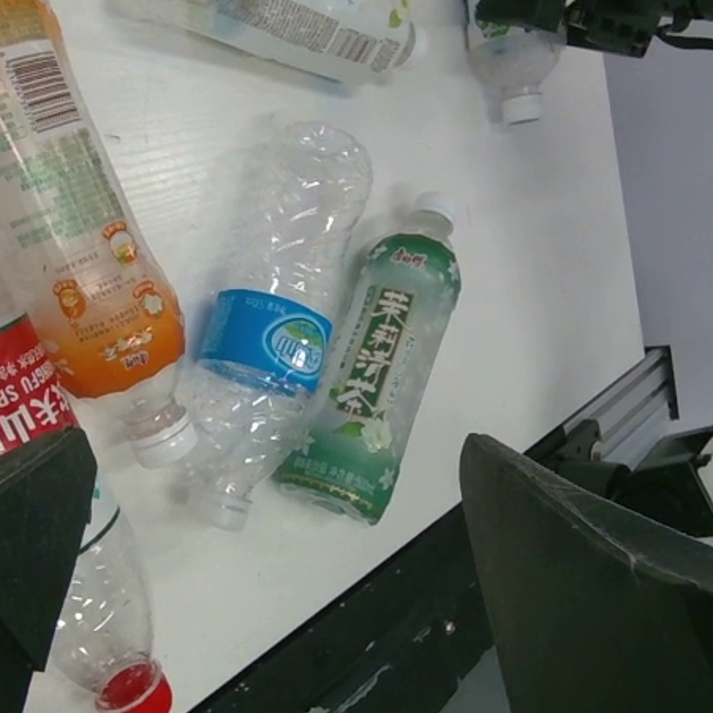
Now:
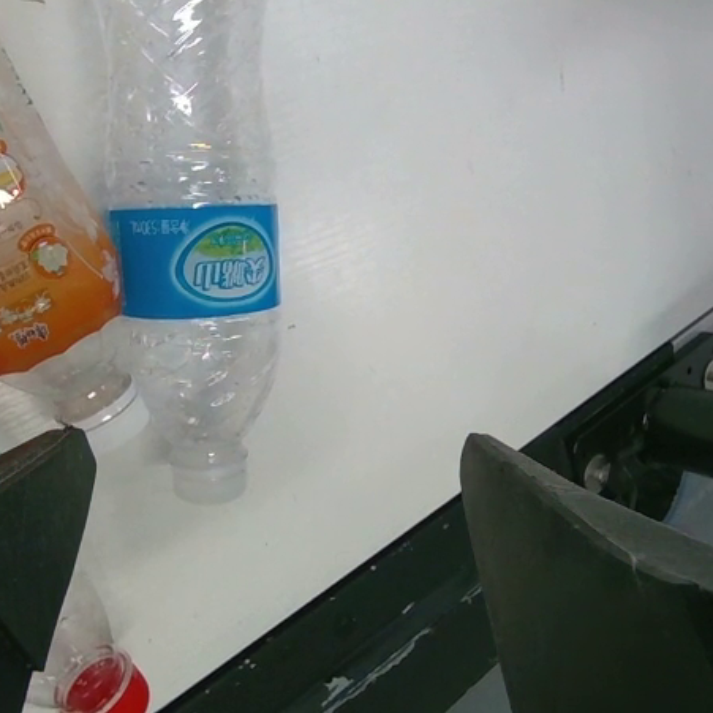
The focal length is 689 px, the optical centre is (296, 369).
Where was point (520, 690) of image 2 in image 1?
on the gripper
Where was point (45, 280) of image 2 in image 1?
[149, 320]
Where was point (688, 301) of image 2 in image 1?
[568, 394]
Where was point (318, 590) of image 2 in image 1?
[299, 621]
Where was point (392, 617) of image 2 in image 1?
[358, 652]
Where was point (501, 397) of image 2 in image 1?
[437, 461]
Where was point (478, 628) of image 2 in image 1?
[427, 668]
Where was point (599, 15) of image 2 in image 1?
[492, 171]
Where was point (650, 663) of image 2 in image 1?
on the gripper
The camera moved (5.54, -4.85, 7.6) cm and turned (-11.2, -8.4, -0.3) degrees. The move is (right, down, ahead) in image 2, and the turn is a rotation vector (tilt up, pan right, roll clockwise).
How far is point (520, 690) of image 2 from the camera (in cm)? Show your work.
Match in image 1: it moves with the camera, so can't triangulate
Depth ~ 10.8 cm
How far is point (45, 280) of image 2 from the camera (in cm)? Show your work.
Match in image 1: (149, 320)
Lens distortion: small
With the camera's turn undone = (149, 320) rotated by (11.2, 8.4, 0.3) degrees = (250, 183)
Parallax in x = 250 - 45 = 205 px
Pixels from centre = 250 - 296 = -46 px
Depth = (focal length * move right - pixels from centre * move ahead) / parallax = (689 * 5.54 - (-46) * 7.6) / 205 = (3817.06 - (-349.6)) / 205 = 4166.66 / 205 = 20.3 cm
